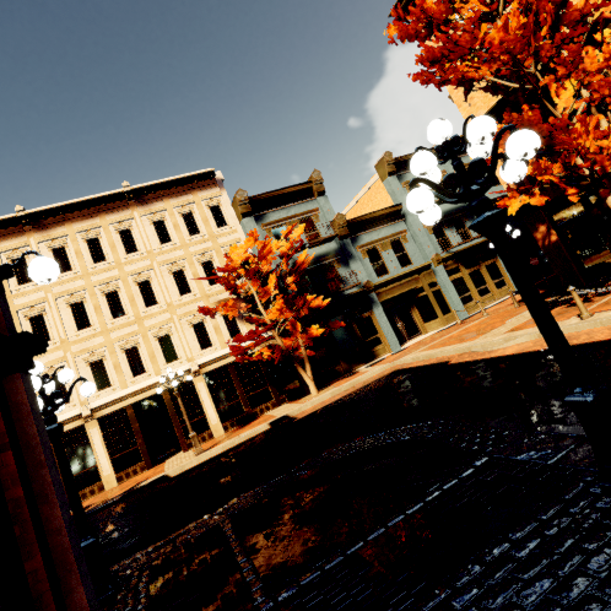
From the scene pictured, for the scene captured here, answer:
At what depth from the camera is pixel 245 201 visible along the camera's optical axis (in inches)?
830

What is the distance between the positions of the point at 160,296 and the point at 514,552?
1878 centimetres

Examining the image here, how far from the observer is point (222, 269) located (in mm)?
19487

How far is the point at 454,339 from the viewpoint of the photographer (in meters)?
17.5

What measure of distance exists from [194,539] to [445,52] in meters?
13.5

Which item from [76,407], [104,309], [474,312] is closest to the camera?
[76,407]

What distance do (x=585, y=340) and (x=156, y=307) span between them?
17.1 meters

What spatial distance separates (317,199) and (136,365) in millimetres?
13599

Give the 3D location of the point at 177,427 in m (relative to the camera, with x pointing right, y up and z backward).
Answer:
(-6.04, -5.66, -18.41)

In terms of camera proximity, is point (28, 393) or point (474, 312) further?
point (474, 312)

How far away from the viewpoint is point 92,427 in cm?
1730

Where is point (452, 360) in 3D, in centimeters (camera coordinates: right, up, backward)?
(489, -179, -1369)

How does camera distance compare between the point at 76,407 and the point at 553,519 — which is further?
the point at 76,407

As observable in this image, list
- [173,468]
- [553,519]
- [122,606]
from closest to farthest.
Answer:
[553,519], [122,606], [173,468]

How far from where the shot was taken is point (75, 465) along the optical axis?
16865 millimetres

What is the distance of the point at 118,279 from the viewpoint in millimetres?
19057

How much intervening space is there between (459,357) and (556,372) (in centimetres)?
568

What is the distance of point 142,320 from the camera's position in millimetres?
18929

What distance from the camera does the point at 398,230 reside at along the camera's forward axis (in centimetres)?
2478

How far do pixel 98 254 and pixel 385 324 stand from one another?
15.7m

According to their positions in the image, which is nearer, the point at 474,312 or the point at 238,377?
the point at 238,377

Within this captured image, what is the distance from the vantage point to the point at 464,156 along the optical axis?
92.2ft

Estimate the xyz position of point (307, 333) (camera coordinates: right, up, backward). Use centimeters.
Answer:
(4, -121, -1809)
